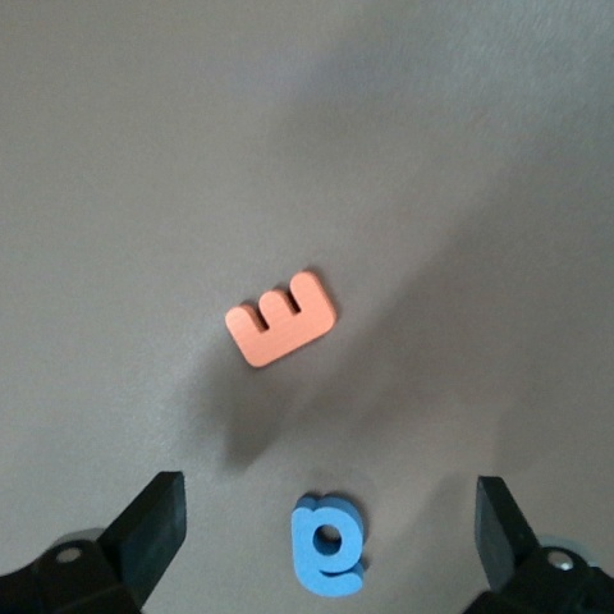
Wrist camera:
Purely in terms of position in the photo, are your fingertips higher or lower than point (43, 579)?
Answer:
higher
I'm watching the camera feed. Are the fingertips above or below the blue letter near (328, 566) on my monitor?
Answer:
above
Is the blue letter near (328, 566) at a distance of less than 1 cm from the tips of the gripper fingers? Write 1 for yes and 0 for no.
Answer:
0
